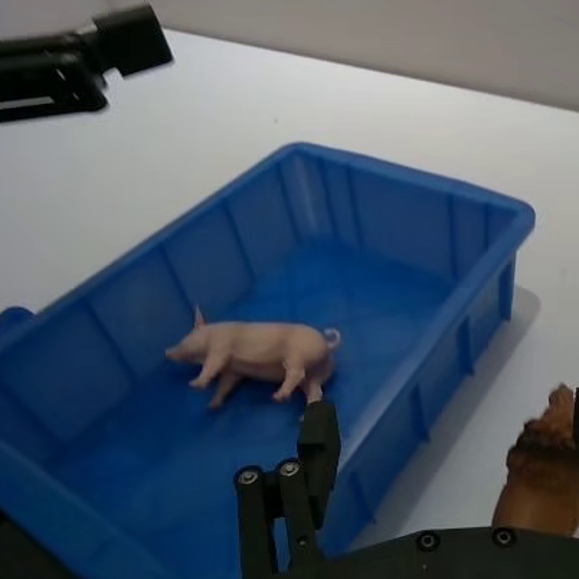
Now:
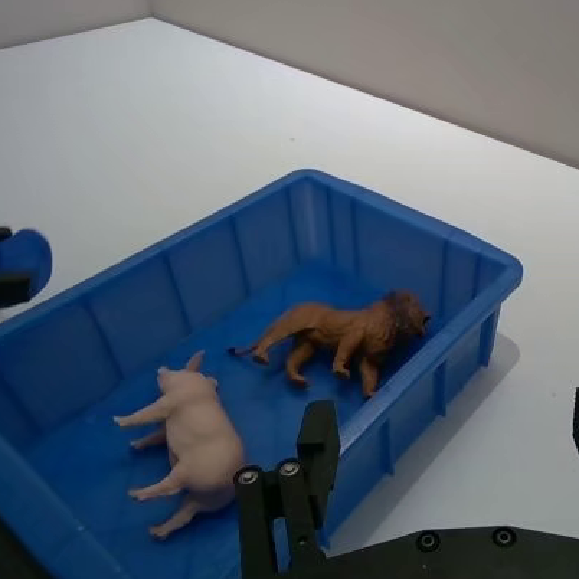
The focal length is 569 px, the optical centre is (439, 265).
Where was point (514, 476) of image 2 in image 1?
hidden
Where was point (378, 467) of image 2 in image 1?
[413, 434]
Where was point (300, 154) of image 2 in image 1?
[286, 133]
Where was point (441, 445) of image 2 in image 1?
[473, 405]
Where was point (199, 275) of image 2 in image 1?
[200, 265]
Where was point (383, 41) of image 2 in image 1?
[355, 4]
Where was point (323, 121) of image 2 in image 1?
[305, 97]
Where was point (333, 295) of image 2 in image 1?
[340, 270]
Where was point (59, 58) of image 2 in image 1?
hidden
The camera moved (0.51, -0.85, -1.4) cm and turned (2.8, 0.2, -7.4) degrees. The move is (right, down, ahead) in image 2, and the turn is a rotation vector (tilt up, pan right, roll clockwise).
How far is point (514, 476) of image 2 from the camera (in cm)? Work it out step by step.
Same point in image 1: hidden, so can't triangulate
Depth by eye: about 30.2 cm
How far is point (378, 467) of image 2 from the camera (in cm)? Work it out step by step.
Same point in image 1: (413, 434)
Lens distortion: small
Corrected for the turn = (413, 434) rotated by (-2.8, -0.2, 7.4) degrees = (387, 460)
Parallax in x = 387 - 378 = 9 px, too small to triangulate
Depth by eye: about 28.3 cm
